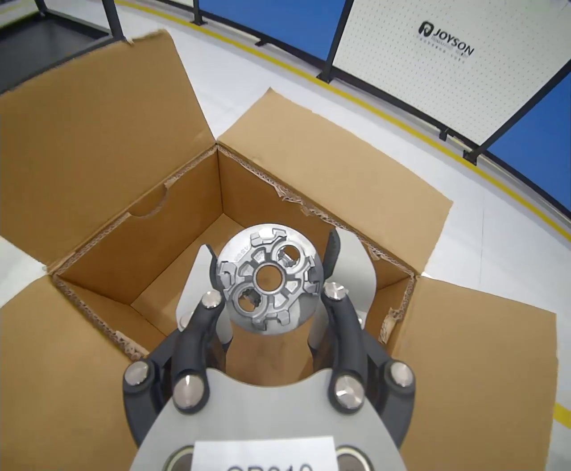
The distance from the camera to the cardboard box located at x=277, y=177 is 271 millimeters.
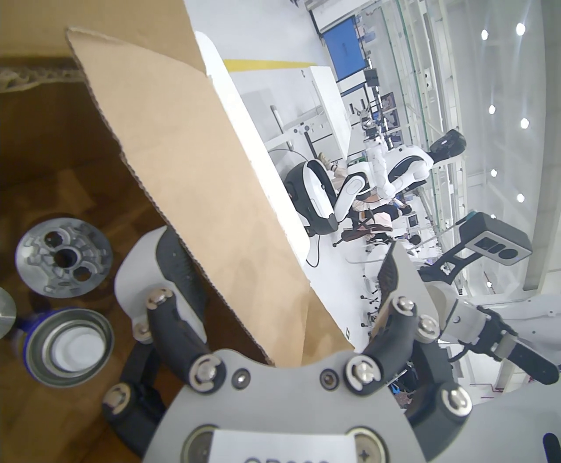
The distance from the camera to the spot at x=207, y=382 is 59 millimeters.
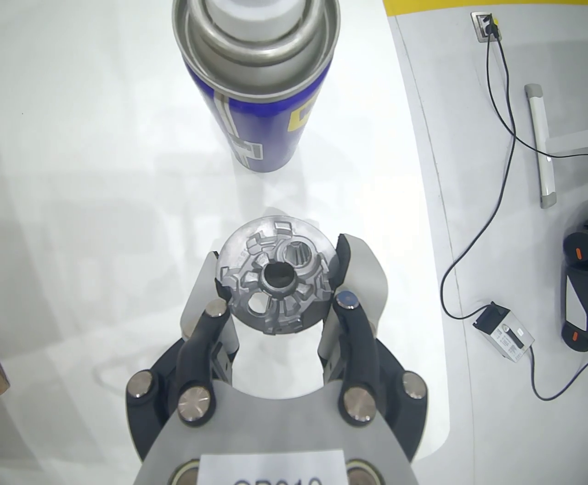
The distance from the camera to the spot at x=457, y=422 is 962 millimeters.
